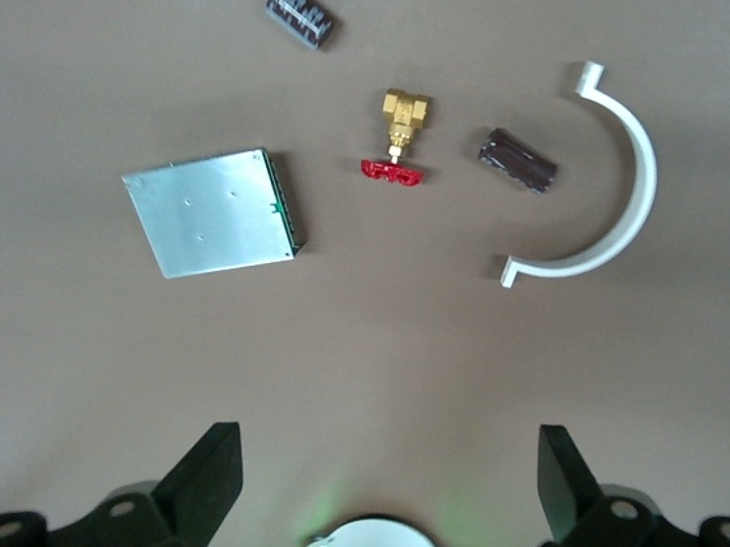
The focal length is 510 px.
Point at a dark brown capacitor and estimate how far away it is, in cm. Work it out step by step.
Pixel: (518, 162)
Edges: (485, 141), (553, 181)
Span in the image = sqrt((553 - 485)^2 + (181 - 141)^2) = 79 px
Actual span: about 6.4 cm
Distance from the camera = focal length * actual span / span in the image = 510 * 6.4 / 79 = 41.3 cm
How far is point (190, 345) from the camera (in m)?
0.538
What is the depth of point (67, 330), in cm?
54.2
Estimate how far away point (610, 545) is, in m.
0.093
